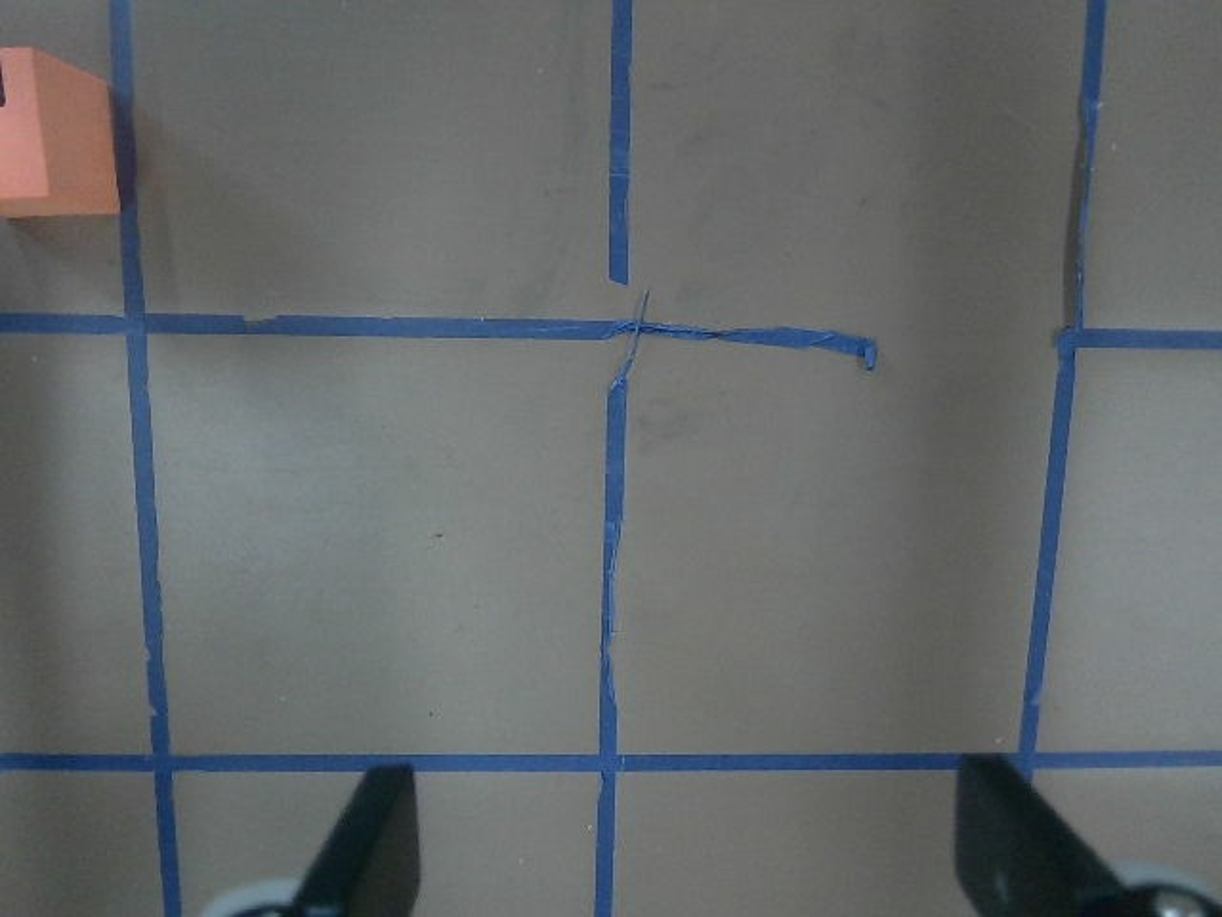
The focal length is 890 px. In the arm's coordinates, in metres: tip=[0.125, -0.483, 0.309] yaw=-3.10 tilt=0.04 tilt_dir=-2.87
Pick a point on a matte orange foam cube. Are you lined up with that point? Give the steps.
Matte orange foam cube: pixel (58, 134)
Spot straight below the gripper: (617, 516)
Offset right in the image ≈ -0.243 m
Offset up in the image ≈ 0.186 m
Image right, in the arm's axes = (cos(yaw), sin(yaw)) = (cos(-3.10), sin(-3.10)) = (-0.999, -0.042)
Image up, in the arm's axes = (-sin(yaw), cos(yaw)) = (0.042, -0.999)
Move = offset right × image right + offset up × image up = -0.243 × (-0.999, -0.042) + 0.186 × (0.042, -0.999) = (0.251, -0.176) m
Target = tip + move = (0.125, -0.483) + (0.251, -0.176) = (0.376, -0.659) m
Length of the move = √(0.251² + (-0.176)²) = 0.307 m
Lined up (within 0.02 m)? 0.307 ≥ 0.02, so no
